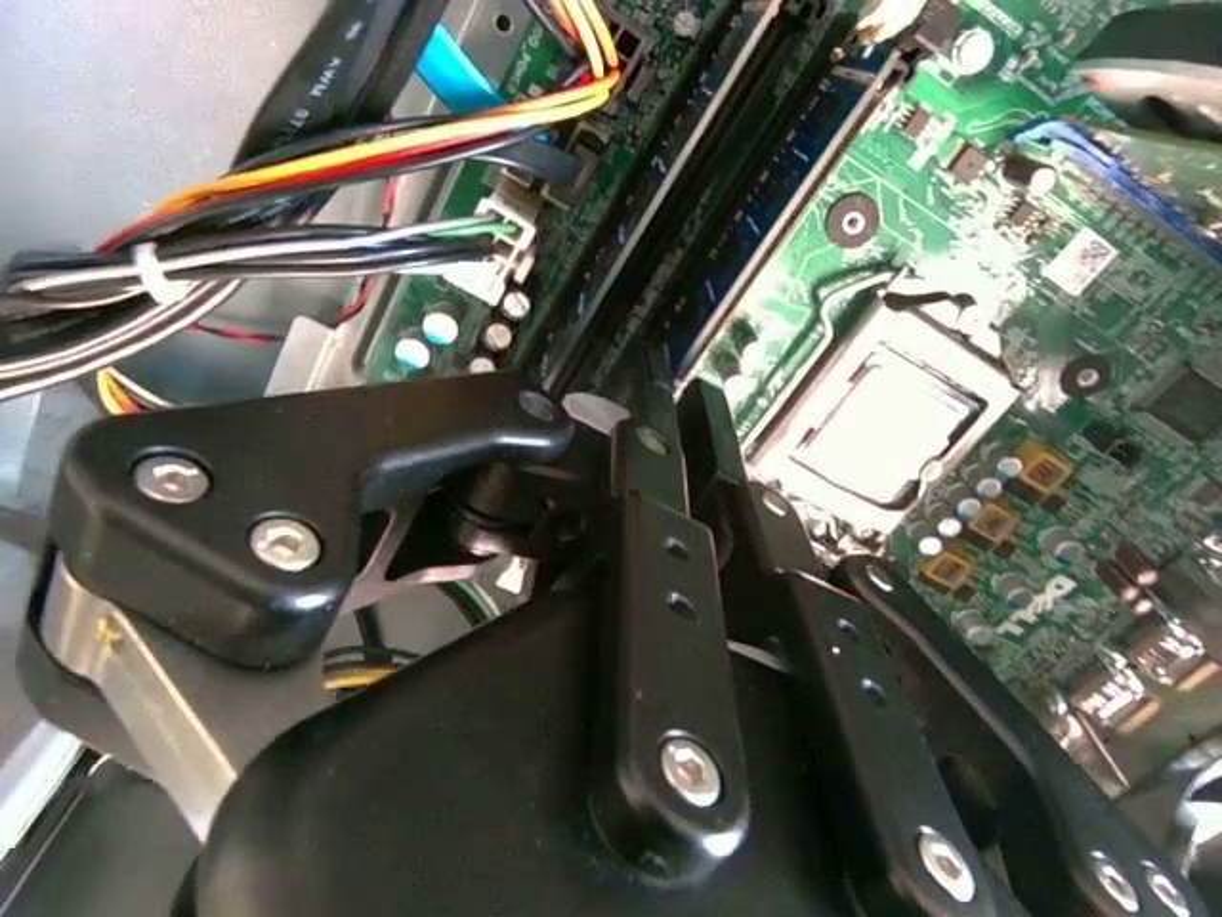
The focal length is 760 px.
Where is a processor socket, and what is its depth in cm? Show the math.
Position in the image: (905, 396)
Edges: (805, 501), (955, 338)
Size in the image = sqrt((955 - 805)^2 + (501 - 338)^2) = 222 px
Actual size ≈ 5.4 cm
Distance from the camera = focal length * actual size / size in the image = 760 * 5.4 / 222 = 18.5 cm
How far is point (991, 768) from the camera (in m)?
0.095
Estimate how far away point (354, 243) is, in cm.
12.3
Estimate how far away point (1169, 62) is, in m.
0.108
